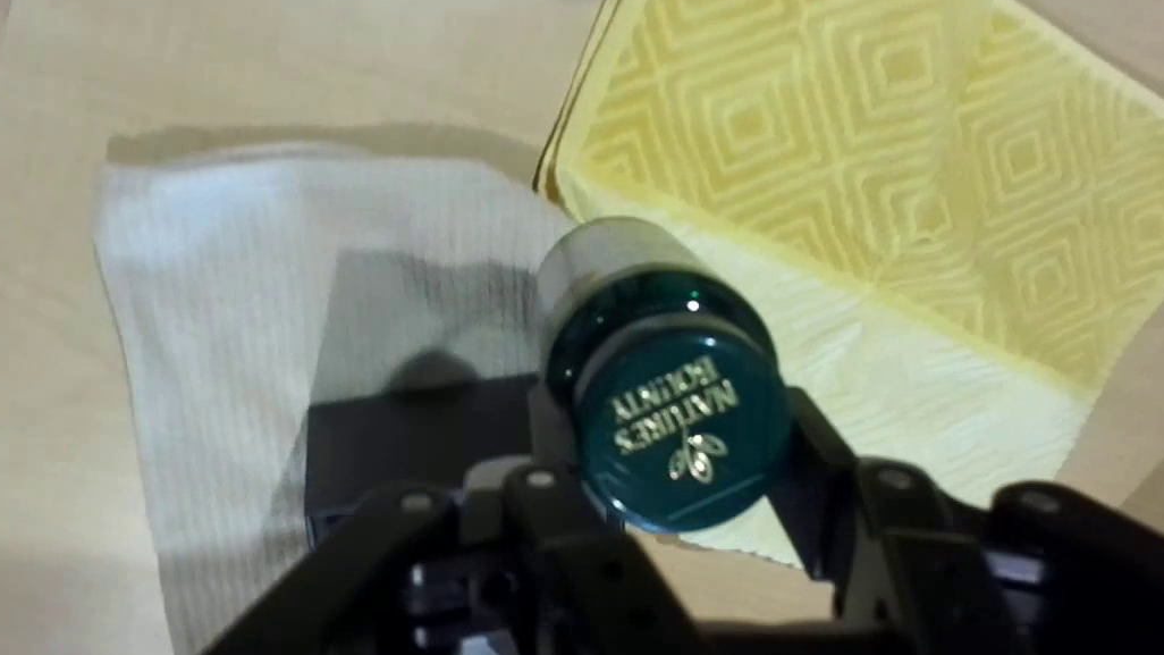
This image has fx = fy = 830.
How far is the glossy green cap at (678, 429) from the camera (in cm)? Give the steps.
Real span ≈ 3.9 cm
Endpoints: (578, 440), (791, 417)
Span in pixels = √((791 − 578)² + (440 − 417)²) = 214 px
Depth = focal length × real span ÷ span in pixels = 830 × 3.9 ÷ 214 = 15.1 cm
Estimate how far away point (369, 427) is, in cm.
36.4
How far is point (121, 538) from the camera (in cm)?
40.1
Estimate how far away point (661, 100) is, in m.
0.40
